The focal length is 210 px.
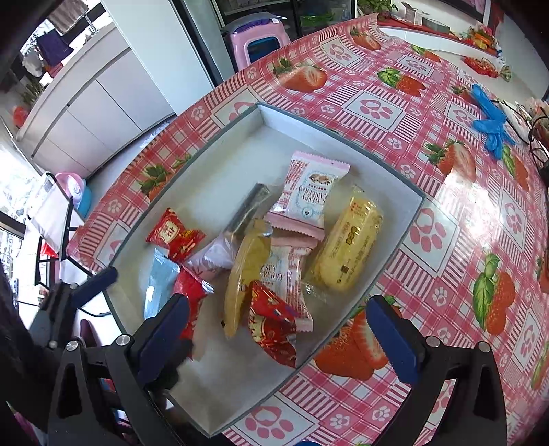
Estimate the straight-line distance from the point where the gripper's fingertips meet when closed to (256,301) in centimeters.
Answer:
1.7

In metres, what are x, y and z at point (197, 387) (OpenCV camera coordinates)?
(-0.079, 0.152, 0.160)

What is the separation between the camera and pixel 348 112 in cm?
22.9

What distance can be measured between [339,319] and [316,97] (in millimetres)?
274

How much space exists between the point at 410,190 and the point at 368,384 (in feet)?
0.572

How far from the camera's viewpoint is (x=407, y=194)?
0.159 meters

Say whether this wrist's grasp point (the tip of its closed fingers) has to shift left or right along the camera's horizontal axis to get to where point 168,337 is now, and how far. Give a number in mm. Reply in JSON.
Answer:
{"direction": "left", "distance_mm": 50}

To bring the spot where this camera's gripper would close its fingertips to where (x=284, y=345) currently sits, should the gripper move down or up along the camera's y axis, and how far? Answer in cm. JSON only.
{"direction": "down", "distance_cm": 4.0}

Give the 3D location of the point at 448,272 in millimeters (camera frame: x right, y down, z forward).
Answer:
(167, 37, 153)

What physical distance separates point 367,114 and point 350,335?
0.837 ft

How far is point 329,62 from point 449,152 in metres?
0.244

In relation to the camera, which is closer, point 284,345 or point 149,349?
point 149,349

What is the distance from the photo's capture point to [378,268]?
5.78 inches

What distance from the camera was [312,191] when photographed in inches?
6.92

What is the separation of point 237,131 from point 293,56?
0.557ft

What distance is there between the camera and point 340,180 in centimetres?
19.7

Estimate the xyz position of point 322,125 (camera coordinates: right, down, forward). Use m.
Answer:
(0.055, -0.133, 0.227)

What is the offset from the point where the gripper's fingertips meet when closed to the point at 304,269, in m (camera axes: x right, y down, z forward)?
(0.020, -0.010, 0.028)

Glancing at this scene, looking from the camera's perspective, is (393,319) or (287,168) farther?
(287,168)

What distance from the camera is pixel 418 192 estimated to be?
0.490 ft

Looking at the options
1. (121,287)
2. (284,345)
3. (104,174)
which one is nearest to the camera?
(284,345)

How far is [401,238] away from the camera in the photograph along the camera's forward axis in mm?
143

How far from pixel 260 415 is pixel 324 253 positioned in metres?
0.164

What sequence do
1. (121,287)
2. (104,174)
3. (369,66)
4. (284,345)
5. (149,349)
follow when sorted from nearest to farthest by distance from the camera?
(149,349) → (284,345) → (121,287) → (369,66) → (104,174)

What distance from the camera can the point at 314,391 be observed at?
0.480 ft

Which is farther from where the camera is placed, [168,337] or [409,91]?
[409,91]

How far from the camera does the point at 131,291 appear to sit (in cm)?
20.2
